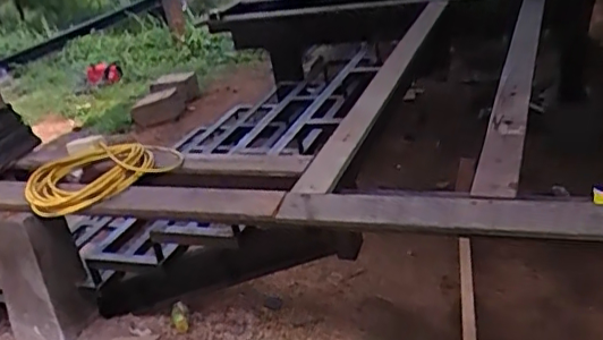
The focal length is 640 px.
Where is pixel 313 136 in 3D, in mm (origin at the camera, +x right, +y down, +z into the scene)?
(42, -119, 2284)

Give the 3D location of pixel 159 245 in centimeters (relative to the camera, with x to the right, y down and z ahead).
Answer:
(-43.0, 22.8, 194.4)

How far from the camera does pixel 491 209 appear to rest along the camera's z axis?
1.38 m

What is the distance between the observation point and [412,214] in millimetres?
1301

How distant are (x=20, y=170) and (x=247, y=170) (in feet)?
2.45

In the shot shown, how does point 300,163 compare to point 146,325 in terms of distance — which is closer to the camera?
point 300,163

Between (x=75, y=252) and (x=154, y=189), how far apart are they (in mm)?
780

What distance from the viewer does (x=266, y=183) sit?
5.317ft

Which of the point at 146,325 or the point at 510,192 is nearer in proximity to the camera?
the point at 510,192

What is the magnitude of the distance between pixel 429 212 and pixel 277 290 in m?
1.12

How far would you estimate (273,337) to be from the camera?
6.651 ft

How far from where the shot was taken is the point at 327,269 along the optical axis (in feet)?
7.76

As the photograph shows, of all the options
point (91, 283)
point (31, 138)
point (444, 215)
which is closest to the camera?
point (444, 215)

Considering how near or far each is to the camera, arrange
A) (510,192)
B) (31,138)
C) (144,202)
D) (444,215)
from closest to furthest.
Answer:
(444,215) < (510,192) < (144,202) < (31,138)

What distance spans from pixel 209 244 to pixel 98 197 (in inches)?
14.48

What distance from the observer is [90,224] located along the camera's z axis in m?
2.81

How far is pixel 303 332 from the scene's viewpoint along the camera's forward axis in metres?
2.08

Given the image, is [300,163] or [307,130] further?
[307,130]

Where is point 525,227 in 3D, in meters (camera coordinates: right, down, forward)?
(0.436, 0.112, 1.253)

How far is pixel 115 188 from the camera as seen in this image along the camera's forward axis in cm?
167.2

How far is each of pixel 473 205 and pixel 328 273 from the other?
1.07 metres

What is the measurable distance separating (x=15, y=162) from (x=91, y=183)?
1.075 feet

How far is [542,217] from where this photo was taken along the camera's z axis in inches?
49.57
